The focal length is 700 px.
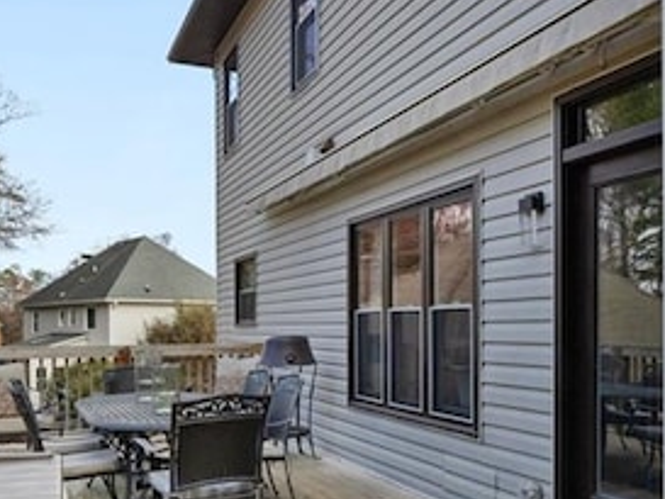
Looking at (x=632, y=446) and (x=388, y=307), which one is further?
(x=388, y=307)

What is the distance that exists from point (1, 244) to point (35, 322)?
17.1 m

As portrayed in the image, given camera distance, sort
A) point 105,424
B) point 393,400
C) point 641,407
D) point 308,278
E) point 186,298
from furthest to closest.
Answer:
point 186,298 > point 308,278 > point 393,400 > point 105,424 > point 641,407

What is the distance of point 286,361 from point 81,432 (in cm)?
214

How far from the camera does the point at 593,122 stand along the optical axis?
389 cm

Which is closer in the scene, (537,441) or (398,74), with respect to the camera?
(537,441)

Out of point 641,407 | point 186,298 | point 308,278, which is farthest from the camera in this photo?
point 186,298

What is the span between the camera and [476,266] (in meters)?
4.69

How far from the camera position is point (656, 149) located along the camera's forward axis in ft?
11.2

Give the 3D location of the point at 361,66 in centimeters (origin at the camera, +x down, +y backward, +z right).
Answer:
(-153, -631, 25)

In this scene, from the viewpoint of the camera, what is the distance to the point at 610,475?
3.57 m

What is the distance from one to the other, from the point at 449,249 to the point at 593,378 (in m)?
1.63

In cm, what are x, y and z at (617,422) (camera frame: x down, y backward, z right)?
(90, -355, 146)

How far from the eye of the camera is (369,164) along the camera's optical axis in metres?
5.98

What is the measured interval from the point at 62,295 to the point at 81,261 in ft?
14.8

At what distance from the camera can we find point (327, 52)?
7004 mm

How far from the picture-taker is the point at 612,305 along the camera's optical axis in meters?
3.64

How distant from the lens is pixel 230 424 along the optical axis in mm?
3671

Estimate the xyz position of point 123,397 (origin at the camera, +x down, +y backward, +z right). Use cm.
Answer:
(126, -574, -175)

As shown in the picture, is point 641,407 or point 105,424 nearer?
point 641,407

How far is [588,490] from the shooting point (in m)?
3.69

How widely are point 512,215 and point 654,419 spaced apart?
1527mm

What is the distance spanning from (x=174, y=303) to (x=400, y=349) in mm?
23080
